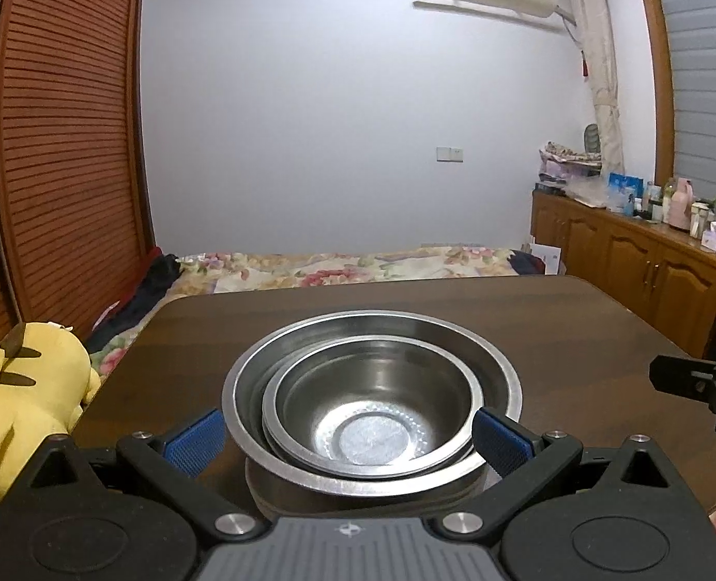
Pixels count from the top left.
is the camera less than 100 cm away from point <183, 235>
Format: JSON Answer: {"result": false}
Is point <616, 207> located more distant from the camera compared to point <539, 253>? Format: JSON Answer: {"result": false}
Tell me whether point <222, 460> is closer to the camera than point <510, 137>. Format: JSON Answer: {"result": true}
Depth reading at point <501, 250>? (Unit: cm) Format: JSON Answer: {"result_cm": 160}
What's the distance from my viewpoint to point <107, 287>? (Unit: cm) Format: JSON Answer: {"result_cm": 104}
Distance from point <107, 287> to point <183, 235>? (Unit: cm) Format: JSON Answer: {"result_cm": 128}
